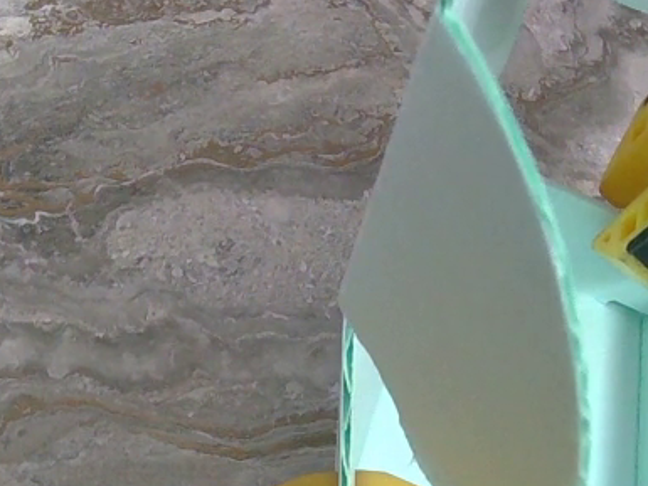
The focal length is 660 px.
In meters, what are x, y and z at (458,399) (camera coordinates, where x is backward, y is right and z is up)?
(-0.063, 0.013, -0.015)

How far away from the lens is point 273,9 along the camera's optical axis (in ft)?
1.06

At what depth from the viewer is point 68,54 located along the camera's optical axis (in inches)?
10.86

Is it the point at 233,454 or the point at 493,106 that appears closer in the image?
the point at 493,106

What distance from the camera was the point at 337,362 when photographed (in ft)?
0.75

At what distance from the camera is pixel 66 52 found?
0.28 m

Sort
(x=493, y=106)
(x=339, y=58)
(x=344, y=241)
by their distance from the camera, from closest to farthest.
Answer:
(x=493, y=106) < (x=344, y=241) < (x=339, y=58)

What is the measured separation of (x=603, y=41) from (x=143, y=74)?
0.862ft

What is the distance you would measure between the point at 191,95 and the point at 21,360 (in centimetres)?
13.1

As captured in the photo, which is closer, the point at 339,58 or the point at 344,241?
the point at 344,241

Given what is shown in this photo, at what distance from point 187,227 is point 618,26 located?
29.9cm

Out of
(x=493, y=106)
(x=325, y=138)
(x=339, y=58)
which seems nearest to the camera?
(x=493, y=106)

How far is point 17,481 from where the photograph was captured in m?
0.18

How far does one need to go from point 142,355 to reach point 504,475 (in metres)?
0.17

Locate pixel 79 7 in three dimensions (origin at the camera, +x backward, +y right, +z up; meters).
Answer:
(-0.292, -0.107, 0.103)

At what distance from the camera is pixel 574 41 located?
0.37 m

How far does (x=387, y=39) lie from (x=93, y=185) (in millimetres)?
167

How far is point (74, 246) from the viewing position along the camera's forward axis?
228mm

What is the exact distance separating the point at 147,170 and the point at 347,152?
84 millimetres

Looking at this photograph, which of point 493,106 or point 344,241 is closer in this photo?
point 493,106

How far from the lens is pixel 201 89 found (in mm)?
283

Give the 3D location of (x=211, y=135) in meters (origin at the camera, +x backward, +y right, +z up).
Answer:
(-0.271, -0.046, 0.043)

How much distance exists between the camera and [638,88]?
0.36 meters
